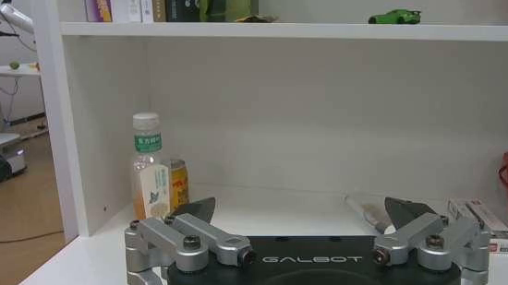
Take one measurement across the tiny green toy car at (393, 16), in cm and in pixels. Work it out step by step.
Real size ≈ 7.2 cm
Edge pixels: (372, 16), (419, 17)
Apparent size = √((419 - 372)² + (17 - 16)²) = 47 px
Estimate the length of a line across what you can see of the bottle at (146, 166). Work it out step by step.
Real size ≈ 5.3 cm
Edge pixels: (132, 166), (166, 166)
Apparent size = 166 - 132 = 34 px
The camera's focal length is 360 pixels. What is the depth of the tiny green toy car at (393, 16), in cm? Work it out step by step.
Distance = focal length · real size / apparent size = 360 · 7.2 / 47 = 55.1 cm
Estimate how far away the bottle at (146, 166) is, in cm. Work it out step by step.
Distance = focal length · real size / apparent size = 360 · 5.3 / 34 = 56.1 cm
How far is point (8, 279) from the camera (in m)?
1.61
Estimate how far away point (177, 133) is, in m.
0.79
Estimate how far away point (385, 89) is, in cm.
70.3
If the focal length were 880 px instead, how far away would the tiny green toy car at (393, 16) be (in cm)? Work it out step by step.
Distance = focal length · real size / apparent size = 880 · 7.2 / 47 = 134.8 cm
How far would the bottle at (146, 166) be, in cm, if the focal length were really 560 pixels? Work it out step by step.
Distance = focal length · real size / apparent size = 560 · 5.3 / 34 = 87.3 cm
